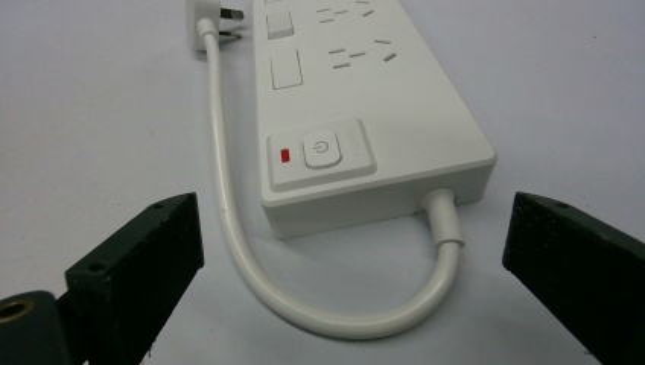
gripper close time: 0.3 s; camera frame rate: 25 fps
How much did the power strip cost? Can't tell from the photo.
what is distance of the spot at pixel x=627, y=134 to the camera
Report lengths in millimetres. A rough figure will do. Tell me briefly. Approximately 145 mm.
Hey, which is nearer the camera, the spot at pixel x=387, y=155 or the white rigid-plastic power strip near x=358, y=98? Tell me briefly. The spot at pixel x=387, y=155 is nearer the lens.
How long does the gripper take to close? The gripper takes 0.3 s to close.
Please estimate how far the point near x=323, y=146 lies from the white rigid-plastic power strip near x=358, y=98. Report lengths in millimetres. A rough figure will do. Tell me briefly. Best guess: 33 mm.
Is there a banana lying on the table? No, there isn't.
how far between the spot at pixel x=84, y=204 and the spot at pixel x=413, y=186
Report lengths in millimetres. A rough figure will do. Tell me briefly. Looks like 150 mm.
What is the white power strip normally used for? Powering several devices from one outlet.
